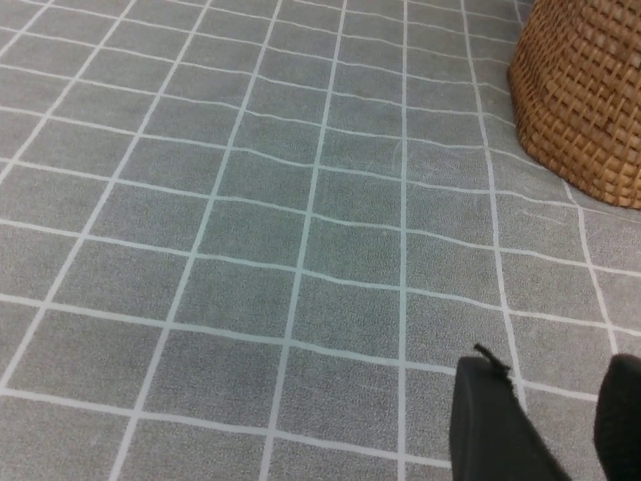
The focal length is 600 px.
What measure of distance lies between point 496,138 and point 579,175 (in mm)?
55

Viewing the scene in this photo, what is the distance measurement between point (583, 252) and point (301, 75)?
0.674ft

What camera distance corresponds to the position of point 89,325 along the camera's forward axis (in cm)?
23.9

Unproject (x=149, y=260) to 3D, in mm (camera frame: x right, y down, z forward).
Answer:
(-76, 9, 267)

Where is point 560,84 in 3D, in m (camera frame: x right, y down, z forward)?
(0.135, -0.088, 0.344)

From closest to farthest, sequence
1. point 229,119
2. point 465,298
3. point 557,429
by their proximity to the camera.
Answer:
point 557,429 < point 465,298 < point 229,119

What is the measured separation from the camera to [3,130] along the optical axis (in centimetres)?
31.3

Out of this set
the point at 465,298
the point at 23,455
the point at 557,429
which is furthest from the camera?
the point at 465,298

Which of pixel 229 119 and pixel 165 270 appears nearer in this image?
pixel 165 270

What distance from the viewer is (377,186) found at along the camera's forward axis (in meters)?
0.327

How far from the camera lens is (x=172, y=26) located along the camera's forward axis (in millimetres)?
415

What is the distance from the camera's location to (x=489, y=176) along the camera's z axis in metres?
0.348

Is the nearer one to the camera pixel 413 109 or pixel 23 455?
pixel 23 455

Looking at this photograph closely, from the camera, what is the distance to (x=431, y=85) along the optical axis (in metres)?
0.412

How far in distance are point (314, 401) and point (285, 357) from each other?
0.022 metres

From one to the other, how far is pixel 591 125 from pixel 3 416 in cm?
31.3

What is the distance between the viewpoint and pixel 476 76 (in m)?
0.428

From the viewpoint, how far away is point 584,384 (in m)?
0.255

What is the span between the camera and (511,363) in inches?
10.12

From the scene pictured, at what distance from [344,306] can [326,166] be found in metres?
0.097

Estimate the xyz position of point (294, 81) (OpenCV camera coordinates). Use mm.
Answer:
(-17, -103, 390)

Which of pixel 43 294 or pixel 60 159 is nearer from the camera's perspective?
pixel 43 294

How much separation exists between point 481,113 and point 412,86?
1.94 inches
